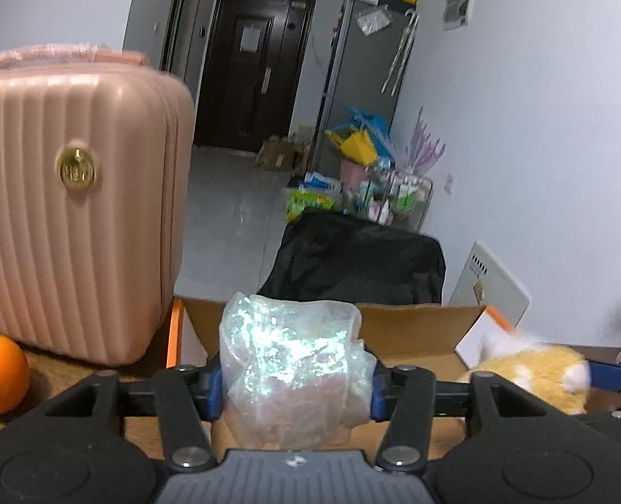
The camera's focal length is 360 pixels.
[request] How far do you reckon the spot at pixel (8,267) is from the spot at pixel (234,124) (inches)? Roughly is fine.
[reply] 173 inches
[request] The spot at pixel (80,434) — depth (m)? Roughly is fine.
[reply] 0.06 meters
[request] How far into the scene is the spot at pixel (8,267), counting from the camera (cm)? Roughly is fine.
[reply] 20 centimeters
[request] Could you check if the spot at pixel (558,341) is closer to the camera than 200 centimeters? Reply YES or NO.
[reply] YES
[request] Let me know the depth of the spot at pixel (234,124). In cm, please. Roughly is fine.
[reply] 423 centimeters
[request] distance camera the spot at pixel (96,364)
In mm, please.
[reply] 265 millimeters
